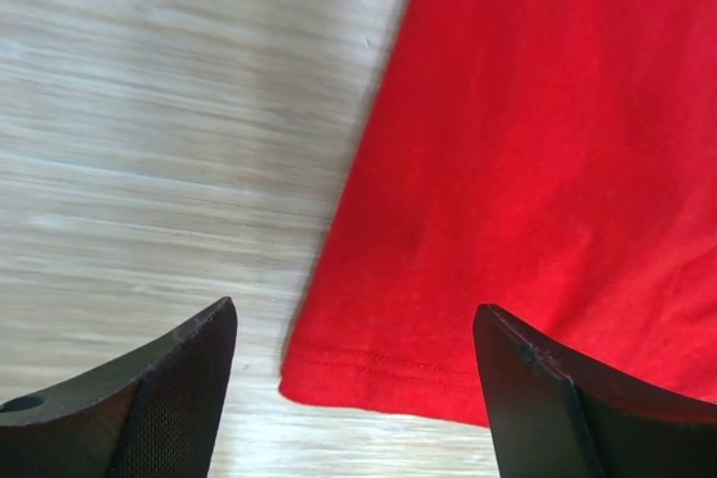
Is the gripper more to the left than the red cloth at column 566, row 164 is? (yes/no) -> yes
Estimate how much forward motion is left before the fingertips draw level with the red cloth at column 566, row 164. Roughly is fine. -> Looks like 2in.
